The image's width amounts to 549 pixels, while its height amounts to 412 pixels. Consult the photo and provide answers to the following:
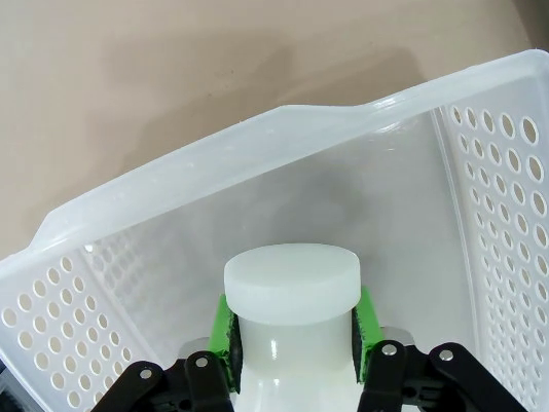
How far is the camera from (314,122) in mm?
79

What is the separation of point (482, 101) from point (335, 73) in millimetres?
59

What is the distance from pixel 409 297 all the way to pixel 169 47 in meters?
0.162

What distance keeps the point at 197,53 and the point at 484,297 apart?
0.182 meters

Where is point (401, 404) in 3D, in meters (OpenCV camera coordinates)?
(0.032, 0.050, 0.080)

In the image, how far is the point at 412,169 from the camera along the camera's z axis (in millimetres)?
153

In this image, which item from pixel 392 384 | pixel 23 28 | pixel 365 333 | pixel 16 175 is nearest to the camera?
pixel 392 384

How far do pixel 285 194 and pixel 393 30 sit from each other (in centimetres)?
8.3

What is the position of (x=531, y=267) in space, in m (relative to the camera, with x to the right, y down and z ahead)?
(0.097, 0.023, 0.116)

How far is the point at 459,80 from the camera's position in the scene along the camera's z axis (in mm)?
73

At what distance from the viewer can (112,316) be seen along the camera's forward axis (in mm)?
177

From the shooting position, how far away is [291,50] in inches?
5.52

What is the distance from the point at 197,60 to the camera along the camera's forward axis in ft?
0.469

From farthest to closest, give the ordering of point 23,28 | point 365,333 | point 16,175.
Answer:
point 16,175 → point 23,28 → point 365,333

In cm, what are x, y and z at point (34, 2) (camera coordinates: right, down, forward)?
(-11.6, -9.8, 13.3)

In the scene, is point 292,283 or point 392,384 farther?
point 292,283

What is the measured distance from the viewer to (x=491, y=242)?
144mm

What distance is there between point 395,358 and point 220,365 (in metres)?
0.051

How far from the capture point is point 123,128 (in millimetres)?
154

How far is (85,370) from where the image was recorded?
14.6 cm

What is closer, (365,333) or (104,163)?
(365,333)

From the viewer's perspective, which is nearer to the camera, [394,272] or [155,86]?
[155,86]

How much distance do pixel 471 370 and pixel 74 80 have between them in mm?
190
